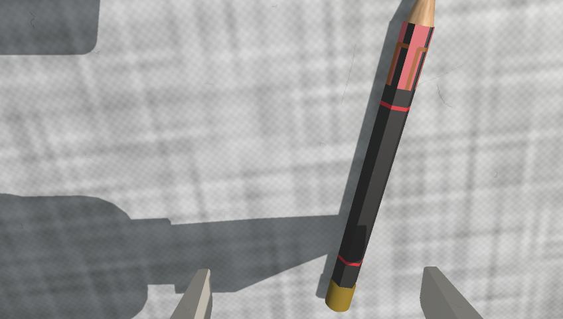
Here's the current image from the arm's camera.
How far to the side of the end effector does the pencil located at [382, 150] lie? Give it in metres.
About 0.022 metres right, I think.
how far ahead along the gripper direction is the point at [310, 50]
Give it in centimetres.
The point at [310, 50] is 3.3 centimetres ahead.
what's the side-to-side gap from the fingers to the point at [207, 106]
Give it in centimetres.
Best guess: 3.5 centimetres left.
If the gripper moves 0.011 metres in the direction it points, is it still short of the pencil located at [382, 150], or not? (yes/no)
yes
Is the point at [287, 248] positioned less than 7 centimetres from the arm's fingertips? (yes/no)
yes
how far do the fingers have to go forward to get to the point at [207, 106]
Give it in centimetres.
About 3.3 centimetres, forward only.
